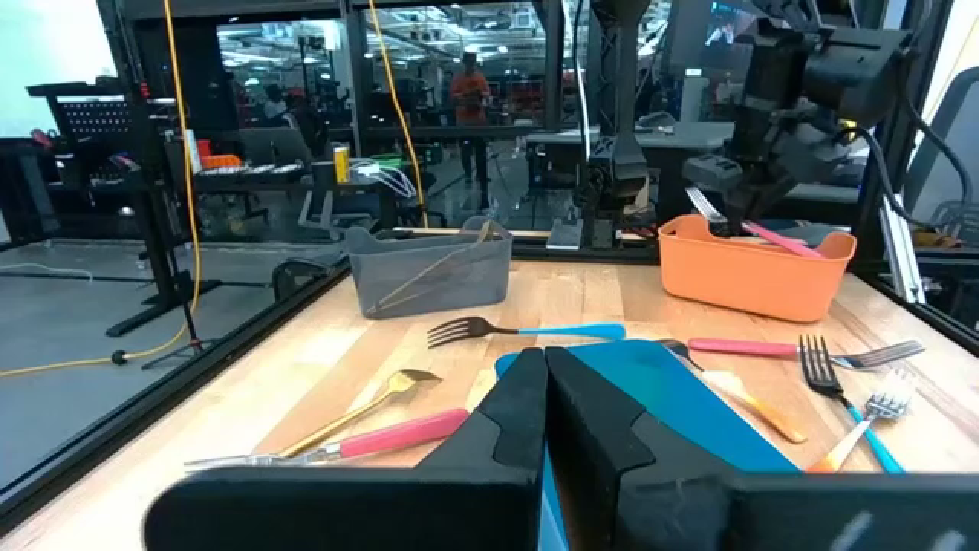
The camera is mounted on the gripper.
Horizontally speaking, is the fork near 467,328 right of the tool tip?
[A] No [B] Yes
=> A
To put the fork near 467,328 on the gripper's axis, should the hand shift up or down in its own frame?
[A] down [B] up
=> A
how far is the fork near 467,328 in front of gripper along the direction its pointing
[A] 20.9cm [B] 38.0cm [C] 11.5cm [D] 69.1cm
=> B
